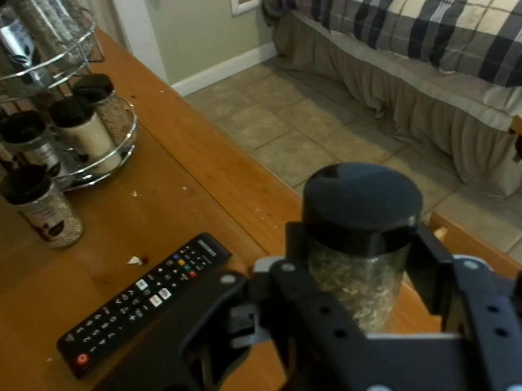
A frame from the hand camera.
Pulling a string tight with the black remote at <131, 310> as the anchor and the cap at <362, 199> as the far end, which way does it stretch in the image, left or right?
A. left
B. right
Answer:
B.
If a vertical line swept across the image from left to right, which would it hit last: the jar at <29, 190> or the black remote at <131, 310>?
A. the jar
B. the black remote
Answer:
B.
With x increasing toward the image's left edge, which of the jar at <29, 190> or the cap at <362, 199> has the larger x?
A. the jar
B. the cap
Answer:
A.
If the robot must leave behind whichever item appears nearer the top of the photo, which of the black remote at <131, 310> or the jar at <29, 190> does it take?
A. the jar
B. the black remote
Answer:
B.
